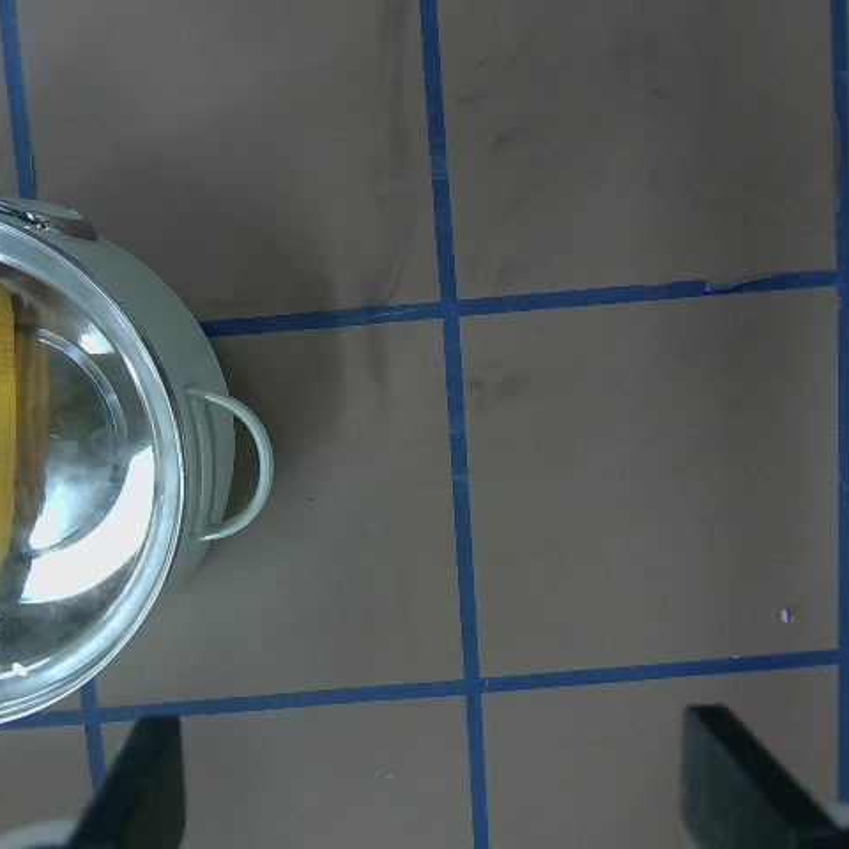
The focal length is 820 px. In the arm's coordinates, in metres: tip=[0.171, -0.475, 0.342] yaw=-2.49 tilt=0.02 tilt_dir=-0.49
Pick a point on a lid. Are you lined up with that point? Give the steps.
Lid: at (78, 531)
Spot straight below the gripper: (391, 477)
Error right in the image ≈ -0.156 m
Error up in the image ≈ -0.010 m
Image right, in the arm's axes = (cos(yaw), sin(yaw)) = (cos(-2.49), sin(-2.49)) = (-0.795, -0.606)
Image up, in the arm's axes = (-sin(yaw), cos(yaw)) = (0.606, -0.795)
Move = error right · image right + error up · image up = -0.156 · (-0.795, -0.606) + (-0.010) · (0.606, -0.795) = (0.118, 0.102) m
Target = tip + move = (0.171, -0.475) + (0.118, 0.102) = (0.289, -0.373) m
Distance to move = √(0.118² + 0.102²) = 0.156 m
Lined up (within 0.02 m)? 0.156 ≥ 0.02, so no
